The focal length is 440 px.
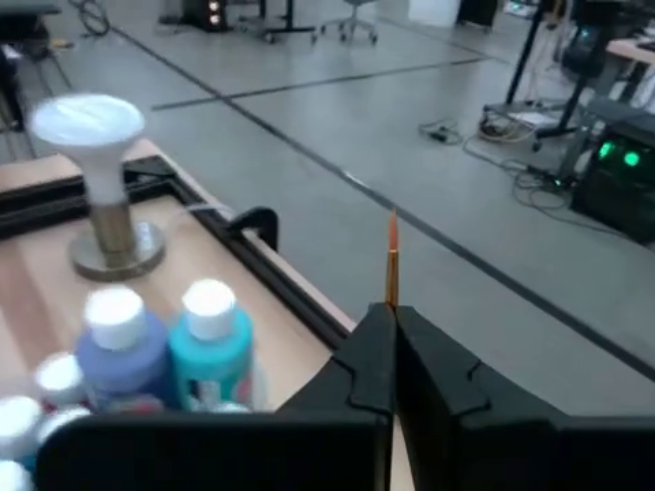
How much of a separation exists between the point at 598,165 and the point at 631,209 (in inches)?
11.40

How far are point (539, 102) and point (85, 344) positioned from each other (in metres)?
3.920

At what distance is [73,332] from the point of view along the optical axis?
1.413ft

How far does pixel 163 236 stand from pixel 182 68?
11.525 ft

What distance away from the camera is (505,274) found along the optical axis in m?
1.967

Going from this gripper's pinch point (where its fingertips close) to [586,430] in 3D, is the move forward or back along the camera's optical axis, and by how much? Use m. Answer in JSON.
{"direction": "back", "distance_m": 0.074}

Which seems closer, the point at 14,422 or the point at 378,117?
the point at 14,422

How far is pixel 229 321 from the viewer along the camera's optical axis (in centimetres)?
26.2

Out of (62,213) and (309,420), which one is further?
(62,213)

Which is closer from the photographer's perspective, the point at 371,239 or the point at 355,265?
the point at 355,265

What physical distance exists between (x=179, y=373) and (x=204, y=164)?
231.6 centimetres

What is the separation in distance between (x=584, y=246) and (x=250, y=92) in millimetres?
2510

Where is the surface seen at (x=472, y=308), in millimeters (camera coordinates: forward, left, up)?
(1777, -591, -257)

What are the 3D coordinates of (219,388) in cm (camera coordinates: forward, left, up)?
(26.9, 6.5, -8.5)

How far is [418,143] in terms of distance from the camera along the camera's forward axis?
2.989 metres

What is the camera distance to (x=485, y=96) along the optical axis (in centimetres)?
394.0

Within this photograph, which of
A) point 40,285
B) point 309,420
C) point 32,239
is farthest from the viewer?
point 32,239

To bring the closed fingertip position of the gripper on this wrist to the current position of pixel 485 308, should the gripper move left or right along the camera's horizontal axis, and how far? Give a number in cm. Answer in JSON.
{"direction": "right", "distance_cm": 62.8}

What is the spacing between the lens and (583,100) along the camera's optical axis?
321.6cm

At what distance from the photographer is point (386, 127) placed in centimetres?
313.9

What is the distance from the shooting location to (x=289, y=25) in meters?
4.619

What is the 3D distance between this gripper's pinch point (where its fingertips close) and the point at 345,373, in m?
0.040

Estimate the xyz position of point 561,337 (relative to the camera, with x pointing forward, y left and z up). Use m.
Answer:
(1.694, -0.920, -0.362)

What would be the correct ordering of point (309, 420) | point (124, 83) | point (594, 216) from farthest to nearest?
point (124, 83) > point (594, 216) > point (309, 420)

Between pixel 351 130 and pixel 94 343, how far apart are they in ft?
9.543

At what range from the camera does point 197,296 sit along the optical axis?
25.8 cm

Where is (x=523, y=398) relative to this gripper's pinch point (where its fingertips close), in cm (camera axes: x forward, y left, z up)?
(-4.7, -1.1, -0.3)
